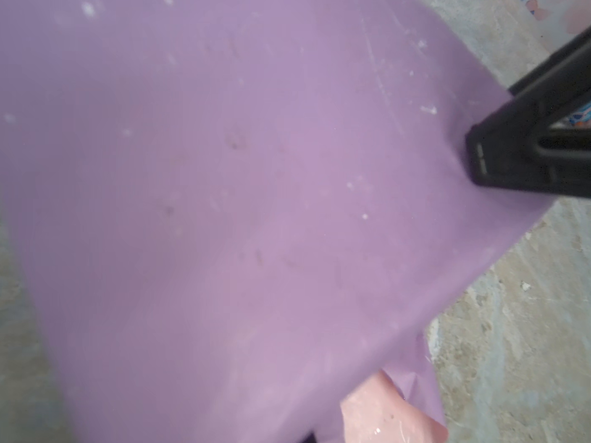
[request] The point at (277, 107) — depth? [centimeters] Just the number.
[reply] 6.6
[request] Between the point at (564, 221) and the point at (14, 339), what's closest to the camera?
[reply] point at (14, 339)
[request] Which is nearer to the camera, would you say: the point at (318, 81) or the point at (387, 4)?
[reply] point at (318, 81)
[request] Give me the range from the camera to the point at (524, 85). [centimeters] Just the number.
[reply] 9.8
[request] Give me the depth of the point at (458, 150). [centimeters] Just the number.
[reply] 8.4
